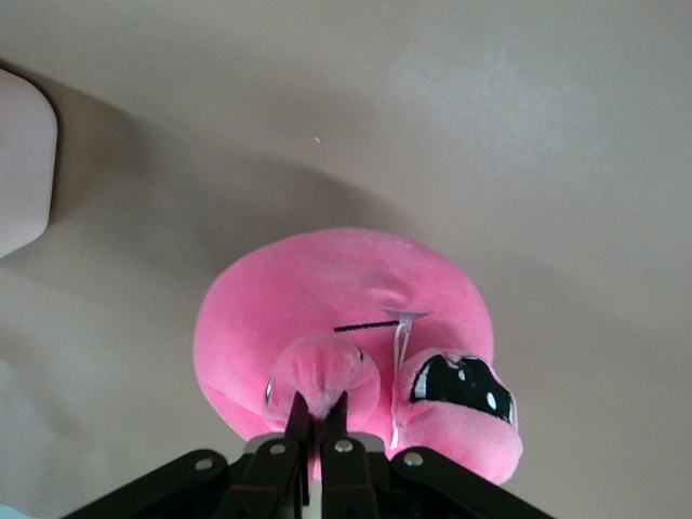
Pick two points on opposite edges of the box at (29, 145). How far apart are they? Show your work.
Real size ≈ 17.6 cm
Edge pixels: (29, 81), (29, 242)
Size in pixels = 242 − 81 = 161 px
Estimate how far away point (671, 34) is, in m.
0.372
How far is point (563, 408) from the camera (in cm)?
53.0
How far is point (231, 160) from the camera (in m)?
0.461
